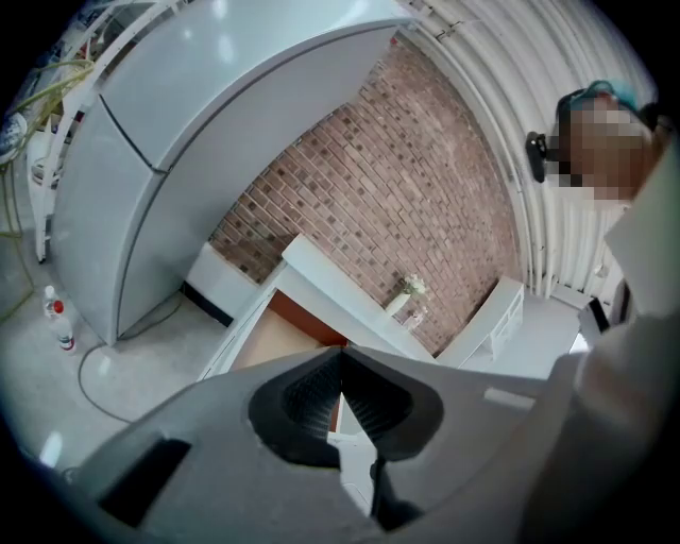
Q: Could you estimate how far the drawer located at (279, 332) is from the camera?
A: 452mm.
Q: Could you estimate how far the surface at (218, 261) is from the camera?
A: 766mm.
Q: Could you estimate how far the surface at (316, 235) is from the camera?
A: 871mm.
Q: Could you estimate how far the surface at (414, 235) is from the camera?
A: 1003mm.
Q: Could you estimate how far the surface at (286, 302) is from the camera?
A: 433mm.
